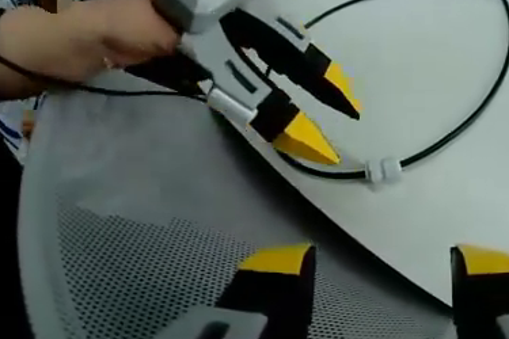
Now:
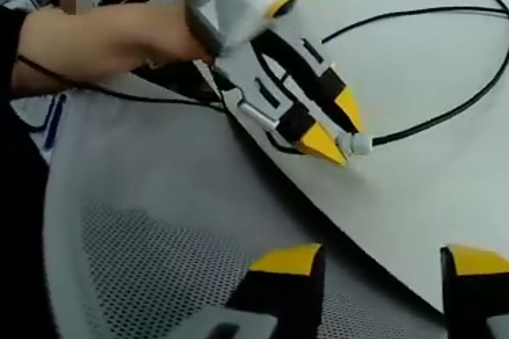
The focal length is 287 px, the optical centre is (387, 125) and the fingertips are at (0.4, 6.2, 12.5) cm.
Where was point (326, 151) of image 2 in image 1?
[315, 145]
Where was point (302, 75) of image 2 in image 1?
[282, 54]
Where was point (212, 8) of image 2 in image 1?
out of view
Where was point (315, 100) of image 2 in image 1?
[298, 82]
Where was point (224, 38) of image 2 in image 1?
[195, 1]
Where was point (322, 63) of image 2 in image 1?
[303, 39]
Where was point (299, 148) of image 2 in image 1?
[283, 140]
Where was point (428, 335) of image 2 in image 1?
[434, 328]
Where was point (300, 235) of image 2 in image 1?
[294, 231]
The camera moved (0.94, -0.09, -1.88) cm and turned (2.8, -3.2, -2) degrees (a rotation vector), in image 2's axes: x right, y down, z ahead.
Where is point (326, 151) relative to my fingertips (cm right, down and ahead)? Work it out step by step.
Same point in image 1: (315, 145)
Lens distortion: small
With the camera's turn undone = (315, 145) rotated by (-2.8, 3.2, 2) degrees = (331, 157)
Disparity in y = 157 − 151 = 6 px, too small to triangulate
Depth ≈ 21.9 cm
Right of the camera = (x − centre x) × depth ÷ focal length = (326 − 387) × 21.9 ÷ 287 = -4.7 cm
Down from the camera = (y − centre y) × depth ÷ focal length = (151 − 125) × 21.9 ÷ 287 = 2.0 cm
Offset = (right, down, depth) − fingertips = (-4.7, 2.0, 21.9) − (0.4, 6.2, 12.5) = (-5.1, -4.2, 9.4) cm
Between the fingers? no
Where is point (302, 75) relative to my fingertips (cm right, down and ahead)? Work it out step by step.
Same point in image 1: (282, 54)
Lens distortion: small
With the camera's turn undone = (282, 54) rotated by (-2.8, 3.2, 2) degrees = (303, 67)
Disparity in y = 67 − 75 = -8 px, too small to triangulate
Depth ≈ 22.6 cm
Right of the camera ≈ -7.0 cm
Down from the camera ≈ -4.2 cm
Offset = (right, down, depth) − fingertips = (-7.0, -4.2, 22.6) − (0.4, 6.2, 12.5) = (-7.4, -10.4, 10.1) cm
Between the fingers? no
